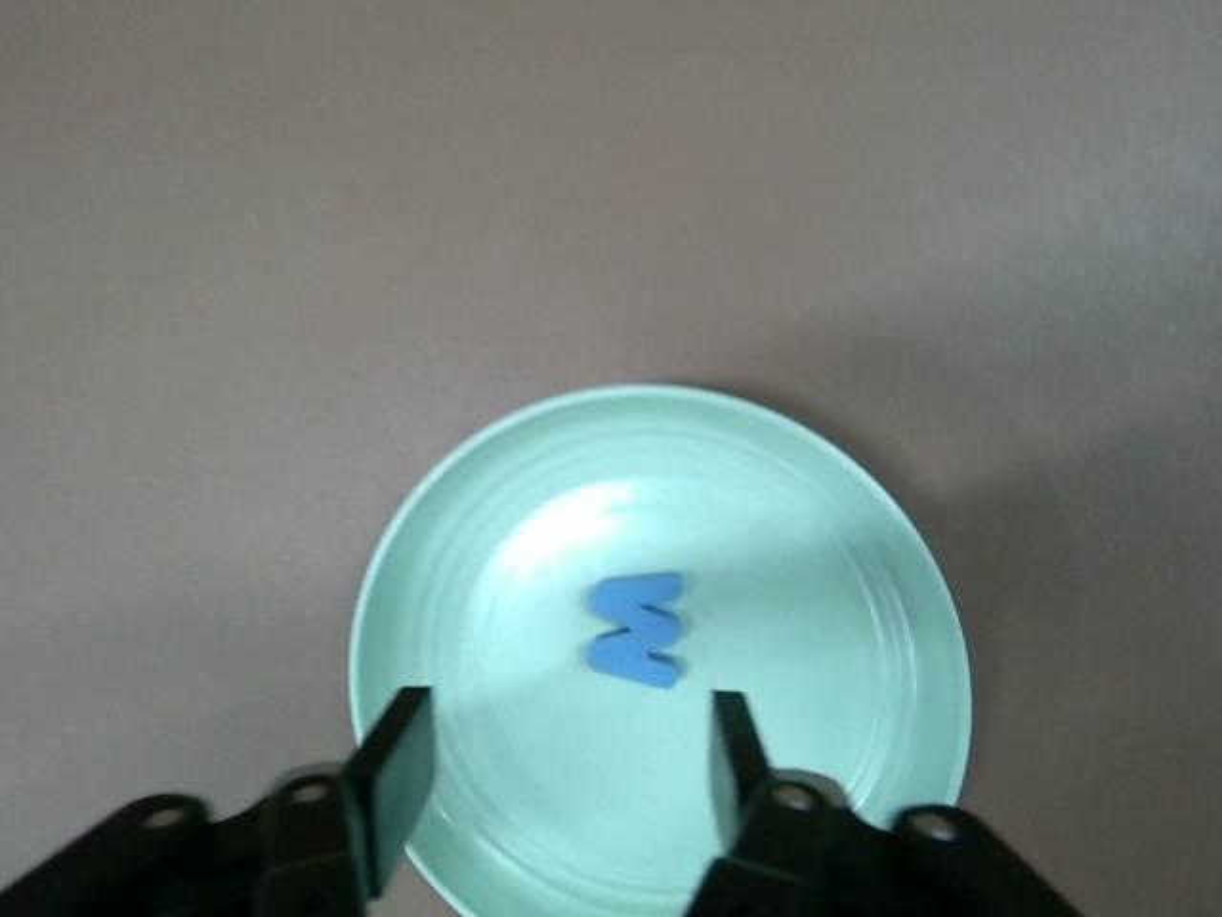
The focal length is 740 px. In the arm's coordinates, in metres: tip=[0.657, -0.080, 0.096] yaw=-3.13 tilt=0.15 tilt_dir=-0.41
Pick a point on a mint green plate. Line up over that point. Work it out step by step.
Mint green plate: at (569, 807)
Where the gripper would land: (624, 641)
Error right in the image ≈ -0.022 m
Error up in the image ≈ -0.062 m
Image right, in the arm's axes = (cos(yaw), sin(yaw)) = (cos(-3.13), sin(-3.13)) = (-1.000, -0.012)
Image up, in the arm's axes = (-sin(yaw), cos(yaw)) = (0.012, -1.000)
Move = error right × image right + error up × image up = -0.022 × (-1.000, -0.012) + (-0.062) × (0.012, -1.000) = (0.021, 0.062) m
New position = tip + move = (0.657, -0.080) + (0.021, 0.062) = (0.678, -0.018) m
Length of the move = √(0.021² + 0.062²) = 0.065 m
Lined up before moving (within 0.02 m)? 0.065 ≥ 0.02, so no
